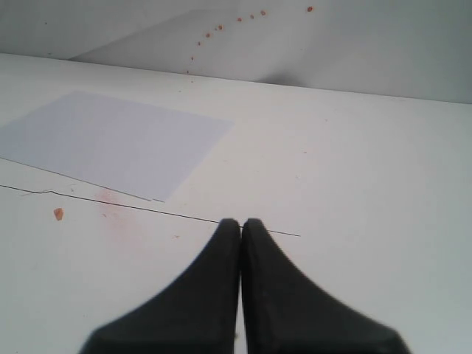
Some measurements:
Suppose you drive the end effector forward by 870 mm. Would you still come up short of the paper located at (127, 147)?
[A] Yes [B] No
[B] No
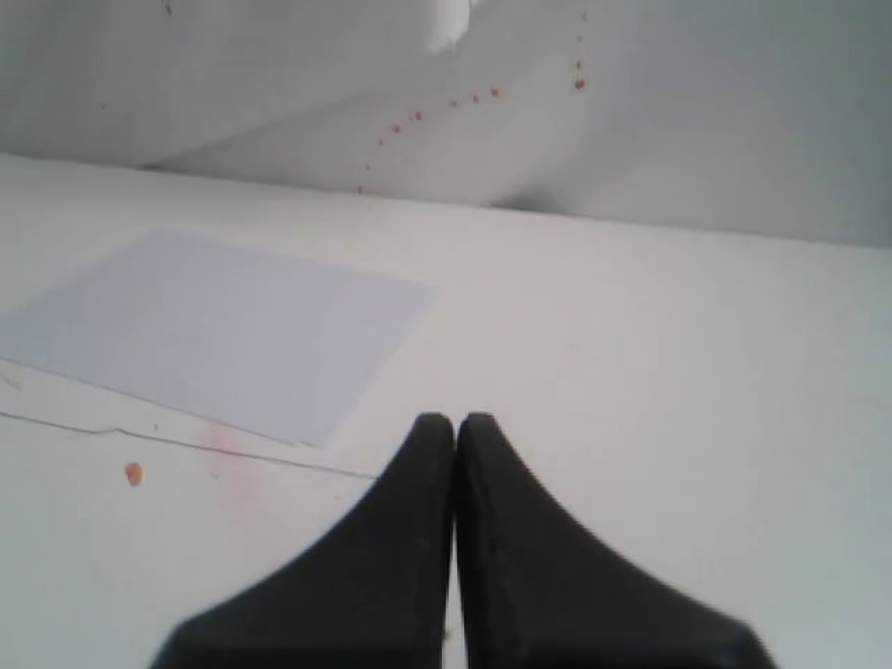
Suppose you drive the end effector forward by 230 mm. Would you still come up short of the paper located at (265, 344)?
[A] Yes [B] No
[A] Yes
